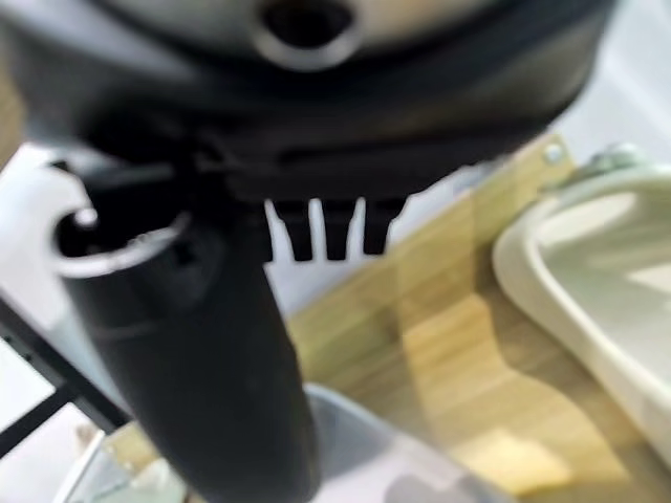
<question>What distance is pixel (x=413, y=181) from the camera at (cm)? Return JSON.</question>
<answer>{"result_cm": 6.2}</answer>
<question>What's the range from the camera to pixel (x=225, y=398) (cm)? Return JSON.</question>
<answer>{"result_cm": 7.2}</answer>
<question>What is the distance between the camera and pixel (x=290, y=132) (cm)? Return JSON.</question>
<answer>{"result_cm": 5.2}</answer>
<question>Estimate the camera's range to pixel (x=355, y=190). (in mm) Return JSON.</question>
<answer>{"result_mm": 65}</answer>
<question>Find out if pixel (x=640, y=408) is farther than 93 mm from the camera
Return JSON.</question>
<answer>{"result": true}</answer>
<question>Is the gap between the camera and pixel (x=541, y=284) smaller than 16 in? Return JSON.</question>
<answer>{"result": true}</answer>
